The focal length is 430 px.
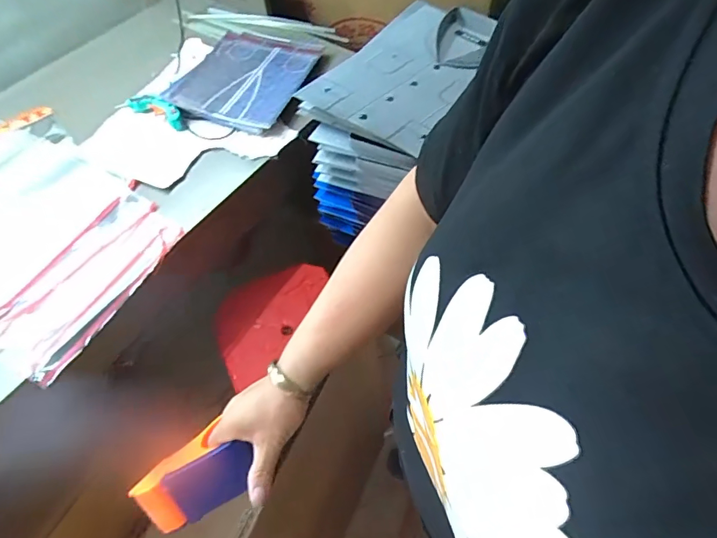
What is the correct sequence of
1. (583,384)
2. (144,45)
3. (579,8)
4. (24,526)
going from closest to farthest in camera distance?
(583,384) → (579,8) → (24,526) → (144,45)

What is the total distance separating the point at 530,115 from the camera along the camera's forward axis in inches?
7.83

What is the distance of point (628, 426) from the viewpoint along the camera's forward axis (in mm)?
140

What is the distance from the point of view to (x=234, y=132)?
830 millimetres

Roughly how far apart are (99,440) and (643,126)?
41.29 inches

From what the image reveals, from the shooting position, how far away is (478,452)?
185 mm

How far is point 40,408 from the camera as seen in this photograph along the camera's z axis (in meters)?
0.787

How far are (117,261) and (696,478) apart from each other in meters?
0.770

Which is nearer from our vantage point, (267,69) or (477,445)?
(477,445)

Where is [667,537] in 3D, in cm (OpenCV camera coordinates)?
(9.0, 7.8, 12.5)

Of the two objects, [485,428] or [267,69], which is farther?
[267,69]

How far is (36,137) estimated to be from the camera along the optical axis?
84.0 cm

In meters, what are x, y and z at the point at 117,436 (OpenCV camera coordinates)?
(-0.509, 0.355, 0.909)

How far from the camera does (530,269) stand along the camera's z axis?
0.594 feet

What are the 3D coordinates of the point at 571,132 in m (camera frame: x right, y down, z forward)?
(0.088, -0.056, 0.177)

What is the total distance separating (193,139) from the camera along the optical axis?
876 millimetres

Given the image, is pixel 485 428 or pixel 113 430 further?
pixel 113 430

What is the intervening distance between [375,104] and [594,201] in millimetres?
595

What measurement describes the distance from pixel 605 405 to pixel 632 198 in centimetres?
7.4

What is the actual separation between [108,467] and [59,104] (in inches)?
35.13

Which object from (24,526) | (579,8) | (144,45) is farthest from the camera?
(144,45)

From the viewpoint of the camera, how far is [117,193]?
31.59 inches

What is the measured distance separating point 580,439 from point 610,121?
0.119 metres
